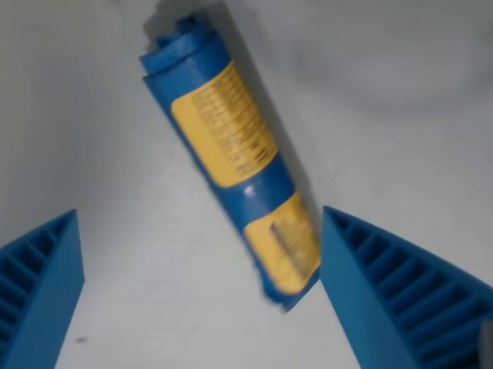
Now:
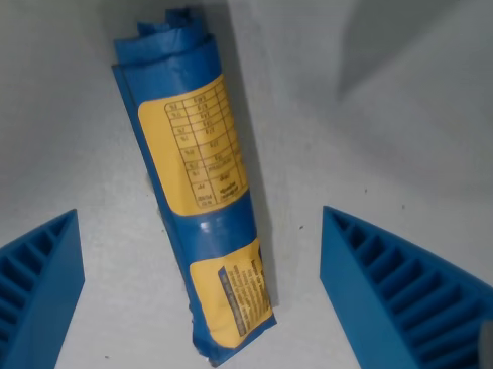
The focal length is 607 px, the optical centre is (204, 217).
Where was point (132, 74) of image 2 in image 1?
[160, 79]
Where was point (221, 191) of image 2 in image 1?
[254, 157]
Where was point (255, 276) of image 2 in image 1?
[303, 225]
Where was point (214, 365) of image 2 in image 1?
[285, 311]
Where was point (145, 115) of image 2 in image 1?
[178, 110]
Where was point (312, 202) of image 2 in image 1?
[338, 150]
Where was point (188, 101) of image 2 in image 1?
[209, 89]
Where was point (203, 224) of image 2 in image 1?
[247, 189]
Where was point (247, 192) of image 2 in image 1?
[277, 153]
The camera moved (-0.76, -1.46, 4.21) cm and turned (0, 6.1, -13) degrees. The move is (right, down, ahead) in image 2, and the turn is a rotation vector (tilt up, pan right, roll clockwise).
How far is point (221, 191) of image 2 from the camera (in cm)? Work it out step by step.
Match in image 1: (254, 157)
Lens distortion: small
Without the rotation = (254, 157) rotated by (0, -6.1, 13) degrees = (202, 163)
Shift in y = 163 - 191 = -28 px
Pixels from centre = 163 - 217 = -54 px
Depth = (focal length × move down - pixels from centre × move ahead) / shift = (607 × (-1.46) - (-54) × 4.21) / (-28) = (-886.22 - (-227.34)) / (-28) = -658.88 / (-28) = 23.5 cm
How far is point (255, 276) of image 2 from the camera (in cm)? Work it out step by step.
Match in image 1: (303, 225)
Lens distortion: small
Without the rotation = (303, 225) rotated by (0, -6.1, 13) degrees = (234, 239)
Shift in y = 239 - 276 = -37 px
Pixels from centre = 239 - 217 = 22 px
Depth = (focal length × move down - pixels from centre × move ahead) / shift = (607 × (-1.46) - 22 × 4.21) / (-37) = (-886.22 - 92.62) / (-37) = -978.84 / (-37) = 26.5 cm
